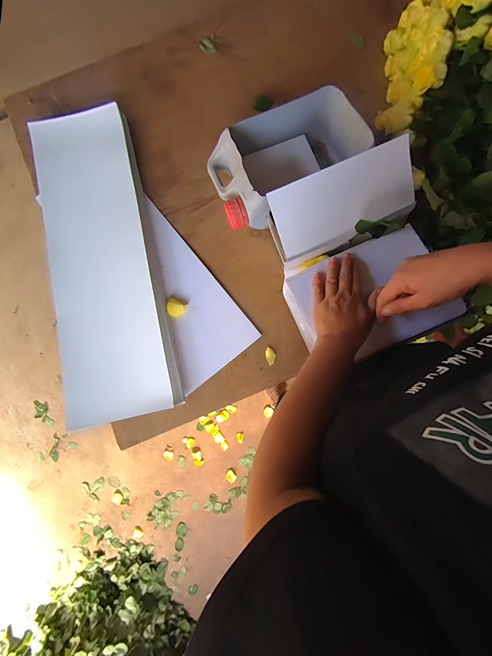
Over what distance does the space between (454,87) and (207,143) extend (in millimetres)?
531

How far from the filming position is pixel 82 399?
47.7 centimetres

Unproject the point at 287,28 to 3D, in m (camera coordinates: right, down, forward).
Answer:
(0.106, -0.760, 0.643)

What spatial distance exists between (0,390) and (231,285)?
149.0 centimetres

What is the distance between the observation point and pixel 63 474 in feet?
4.007

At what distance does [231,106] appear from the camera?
0.640m

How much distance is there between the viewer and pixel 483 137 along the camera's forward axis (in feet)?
1.672

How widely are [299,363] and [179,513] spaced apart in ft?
3.709

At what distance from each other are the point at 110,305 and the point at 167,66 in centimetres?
62.8

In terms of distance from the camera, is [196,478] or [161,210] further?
[196,478]

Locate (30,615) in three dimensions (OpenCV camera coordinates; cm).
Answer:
(-94.5, 126.2, 111.2)

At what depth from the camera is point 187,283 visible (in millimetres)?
560

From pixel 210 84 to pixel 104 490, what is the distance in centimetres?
161.3

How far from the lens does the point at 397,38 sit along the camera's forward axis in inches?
22.97

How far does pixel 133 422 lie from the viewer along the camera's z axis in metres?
0.514

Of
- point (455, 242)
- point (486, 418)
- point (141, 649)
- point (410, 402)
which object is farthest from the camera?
point (141, 649)

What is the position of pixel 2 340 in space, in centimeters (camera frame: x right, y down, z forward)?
(-128.6, 6.7, 133.7)

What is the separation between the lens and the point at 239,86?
2.101 ft

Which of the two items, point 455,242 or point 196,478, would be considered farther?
point 196,478

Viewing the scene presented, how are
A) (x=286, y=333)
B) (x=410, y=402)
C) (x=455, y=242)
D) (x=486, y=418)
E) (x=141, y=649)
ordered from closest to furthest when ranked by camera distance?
(x=486, y=418)
(x=410, y=402)
(x=455, y=242)
(x=286, y=333)
(x=141, y=649)

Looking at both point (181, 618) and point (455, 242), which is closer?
point (455, 242)

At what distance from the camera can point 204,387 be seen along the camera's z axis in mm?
529

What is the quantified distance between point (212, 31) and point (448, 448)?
102.0 centimetres
